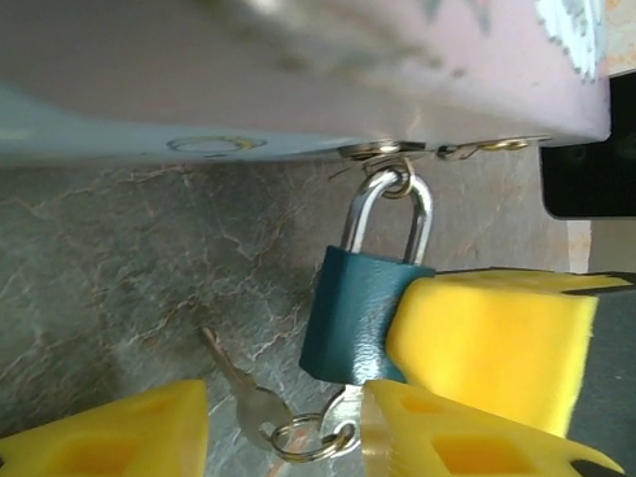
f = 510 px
Looking through the camera, the padlock at column 355, row 311 is about 9.5cm away.
The key at column 242, row 393 is at a depth of 11.1cm.
Of the two, point column 11, row 219 and point column 615, row 30, the one nearest the camera is point column 11, row 219.
Out of point column 341, row 360 and point column 292, row 380, the one further from the camera is point column 292, row 380.
From the lens, point column 102, row 248 is about 9.3cm away.
